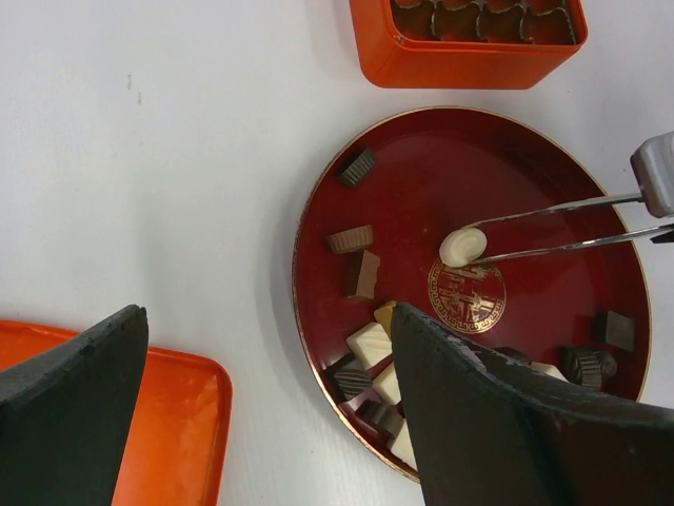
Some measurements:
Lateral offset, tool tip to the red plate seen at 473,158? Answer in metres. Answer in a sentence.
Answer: The lateral offset of the red plate seen at 473,158 from the gripper fingertips is 0.178 metres right.
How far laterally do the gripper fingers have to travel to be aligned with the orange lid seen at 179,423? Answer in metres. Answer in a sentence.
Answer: The lateral move that lines the hand up with the orange lid seen at 179,423 is 0.061 metres left.
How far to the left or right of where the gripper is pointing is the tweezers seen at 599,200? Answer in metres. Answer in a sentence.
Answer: I need to move sideways to line up with the tweezers seen at 599,200, and the move is 0.239 metres right.
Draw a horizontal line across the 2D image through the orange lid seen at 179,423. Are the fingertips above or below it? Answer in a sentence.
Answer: In the 2D image, the fingertips are above the orange lid seen at 179,423.
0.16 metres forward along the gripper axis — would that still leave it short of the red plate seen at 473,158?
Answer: yes
